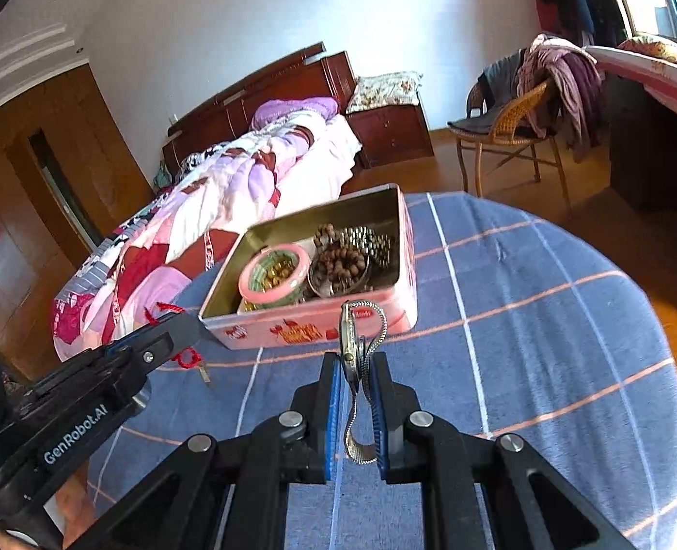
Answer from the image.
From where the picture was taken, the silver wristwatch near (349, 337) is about 11.5 centimetres away.
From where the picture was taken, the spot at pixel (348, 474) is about 15.5 centimetres away.
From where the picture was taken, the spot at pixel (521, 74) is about 70.1 centimetres away.
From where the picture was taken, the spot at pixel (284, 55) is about 190.5 centimetres away.
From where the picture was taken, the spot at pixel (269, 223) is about 35.3 centimetres away.
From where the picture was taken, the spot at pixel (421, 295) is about 24.1 centimetres away.
